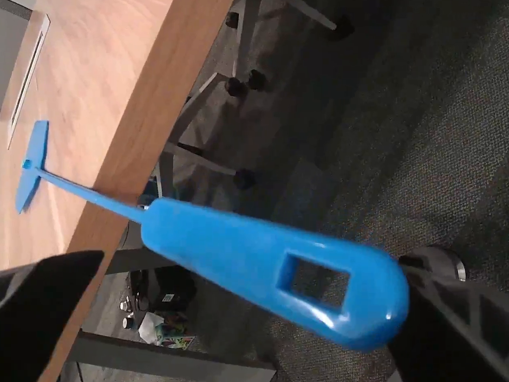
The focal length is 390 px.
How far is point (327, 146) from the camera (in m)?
1.065
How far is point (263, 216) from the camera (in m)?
1.203
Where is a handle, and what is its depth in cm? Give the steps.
Location: (248, 255)
Edge pixels: (259, 306), (289, 227)
Size in the image = sqrt((289 - 259)^2 + (306 - 227)^2) = 85 px
Real size ≈ 2.1 cm
Depth = focal length * real size / size in the image = 390 * 2.1 / 85 = 9.6 cm
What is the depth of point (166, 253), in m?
0.141
